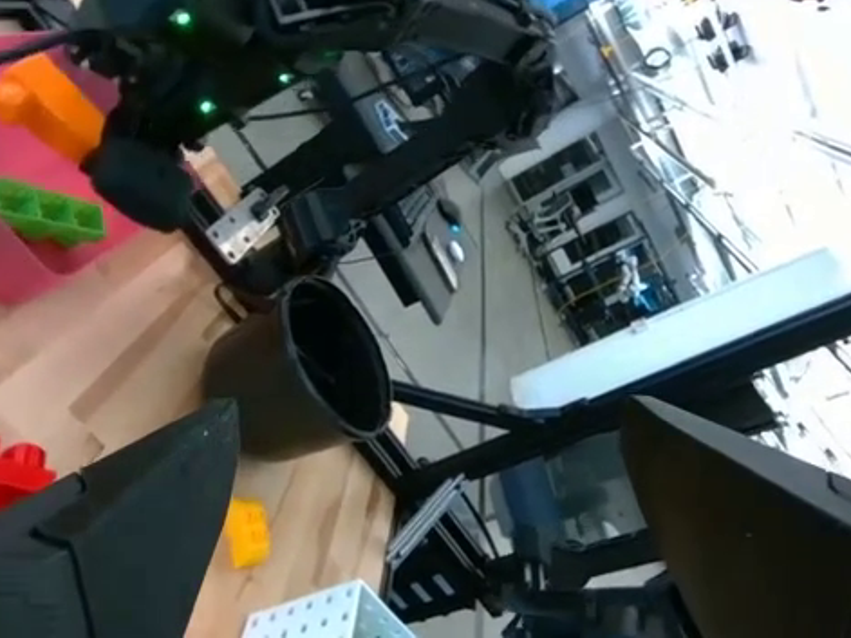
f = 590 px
Moving sideways at a steady speed, the orange block seen at (38, 102) would exit the picture quickest by heading which way, right or left?
left
Swinging the camera left or right: which one points it more at the orange block seen at (38, 102)?
left
